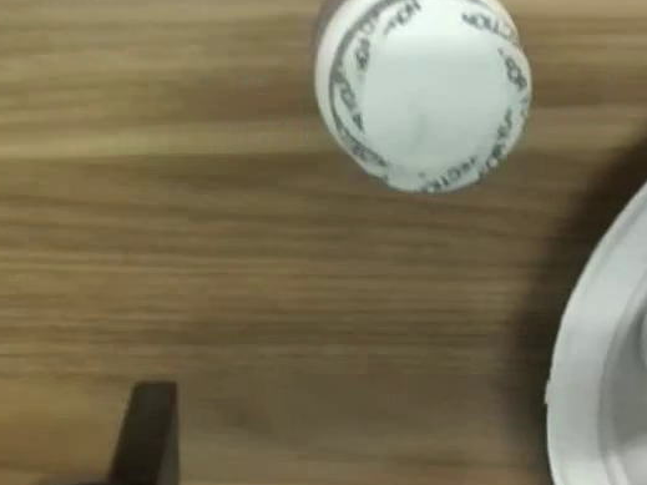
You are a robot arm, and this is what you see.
The distance from the point at 49,463 to the wooden table near 222,247 is 4.0 in.
In the comparison between the wooden table near 222,247 and the point at 349,45, the closer to the camera is the point at 349,45.
Relative to the camera, the point at 522,259 sits at a depth of 11.4 in.
The point at 202,140 lies at a distance from the point at 522,259 of about 4.1 in.
From where the picture was taken, the point at 618,317 is about 10.8 in away.
The point at 349,45 and the point at 75,116 are 4.6 in apart.
From the lens, the point at 75,116 is about 10.7 in away.
The point at 344,352 and the point at 618,317 are 3.3 in apart.
